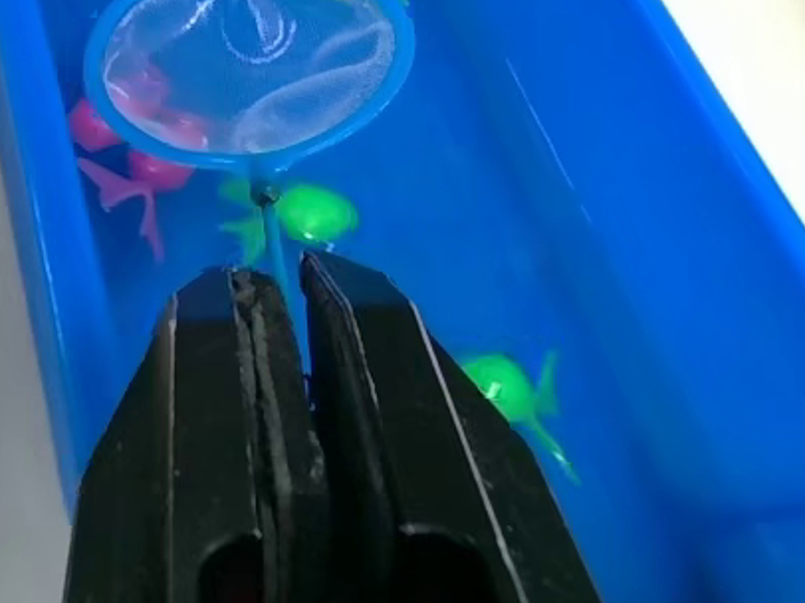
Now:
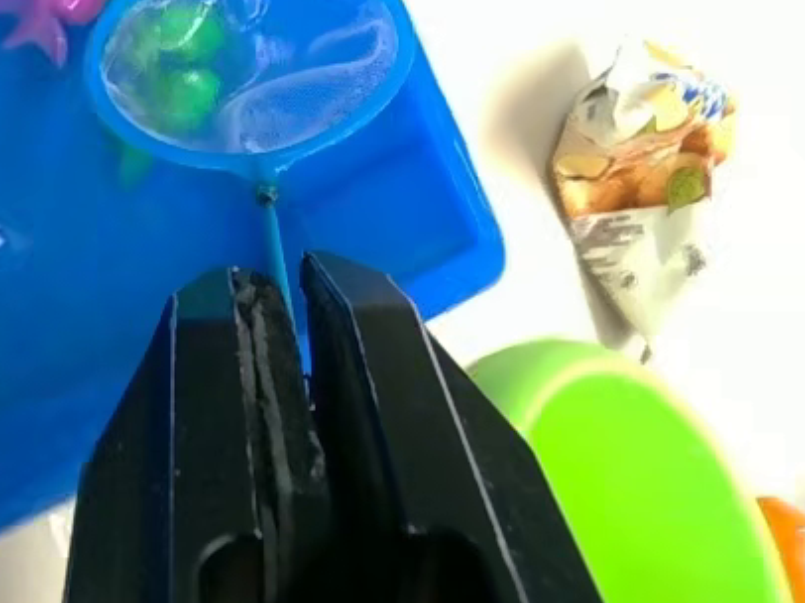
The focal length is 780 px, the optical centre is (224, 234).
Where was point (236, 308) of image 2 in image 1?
on the gripper
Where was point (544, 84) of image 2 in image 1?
out of view
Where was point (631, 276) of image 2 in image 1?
out of view
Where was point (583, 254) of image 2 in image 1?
out of view
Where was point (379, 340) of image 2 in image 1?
on the gripper
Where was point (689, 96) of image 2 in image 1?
out of view
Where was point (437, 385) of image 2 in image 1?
on the gripper
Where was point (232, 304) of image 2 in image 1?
on the gripper
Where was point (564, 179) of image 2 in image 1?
out of view
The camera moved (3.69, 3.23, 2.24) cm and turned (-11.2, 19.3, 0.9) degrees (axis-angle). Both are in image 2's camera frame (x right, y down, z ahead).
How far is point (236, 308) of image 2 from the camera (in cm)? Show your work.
Match in image 1: it moves with the camera, so can't triangulate
Depth ≈ 7.8 cm
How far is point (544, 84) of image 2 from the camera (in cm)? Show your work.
Match in image 1: out of view, so can't triangulate
Depth ≈ 34.6 cm
